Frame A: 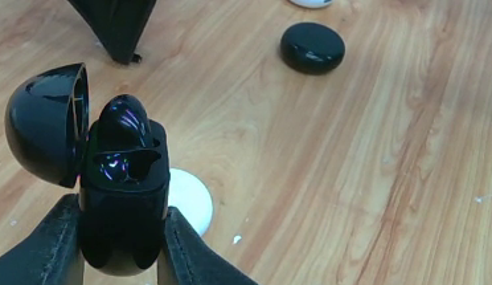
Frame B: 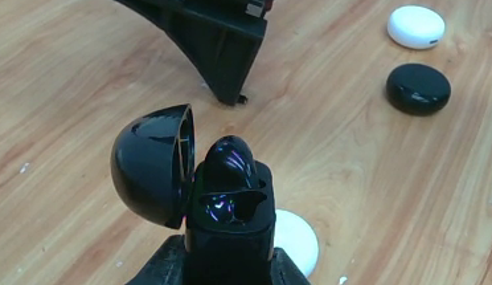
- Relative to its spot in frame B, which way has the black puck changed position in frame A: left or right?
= left
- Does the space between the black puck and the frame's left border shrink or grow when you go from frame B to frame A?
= shrink
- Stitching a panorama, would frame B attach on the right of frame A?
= no
